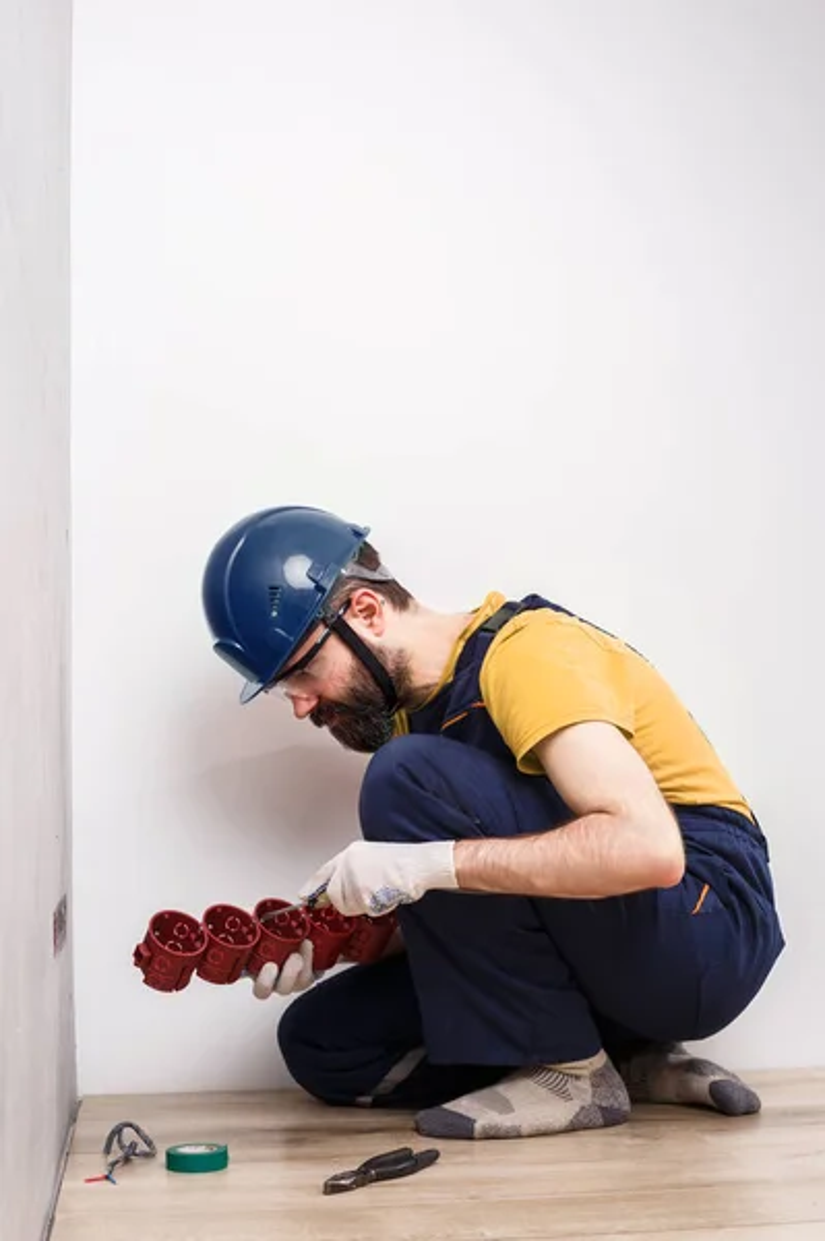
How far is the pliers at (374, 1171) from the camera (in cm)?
175.0
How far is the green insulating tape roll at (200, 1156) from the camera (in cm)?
180.9
